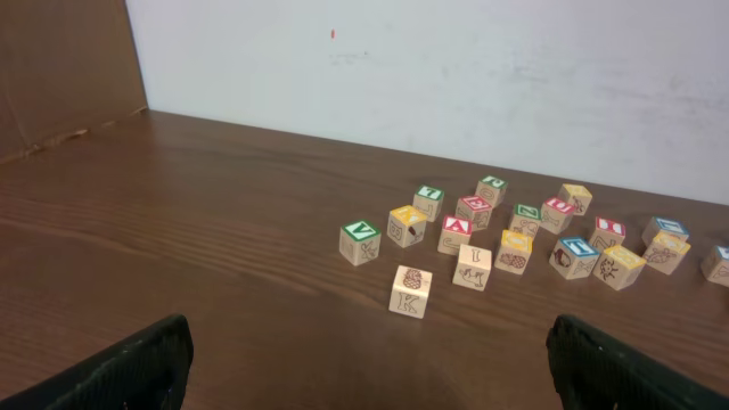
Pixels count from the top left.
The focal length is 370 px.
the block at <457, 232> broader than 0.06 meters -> no
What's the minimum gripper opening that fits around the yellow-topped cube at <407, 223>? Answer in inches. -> 1.6 inches
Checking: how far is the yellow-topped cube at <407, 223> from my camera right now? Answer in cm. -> 38.6 centimeters
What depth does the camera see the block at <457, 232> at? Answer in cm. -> 38.4 centimeters
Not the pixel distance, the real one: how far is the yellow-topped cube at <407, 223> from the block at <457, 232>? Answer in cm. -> 5.3 centimeters
